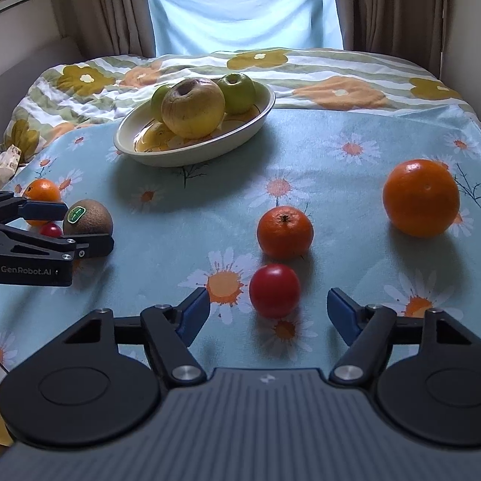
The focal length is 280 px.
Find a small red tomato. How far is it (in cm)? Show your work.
Location: (273, 289)
Edges: (249, 291), (300, 291)
Apparent size = 300 - 249 = 51 px
Physical size ≈ 2.6 cm
Depth = focal length * physical size / apparent size = 280 * 2.6 / 51 = 14.3 cm
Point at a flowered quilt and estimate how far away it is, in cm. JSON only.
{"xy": [70, 97], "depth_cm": 90.1}
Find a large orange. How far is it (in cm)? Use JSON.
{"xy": [420, 194], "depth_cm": 16.4}
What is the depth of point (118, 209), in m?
0.24
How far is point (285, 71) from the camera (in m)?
0.88
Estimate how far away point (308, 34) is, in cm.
124.7
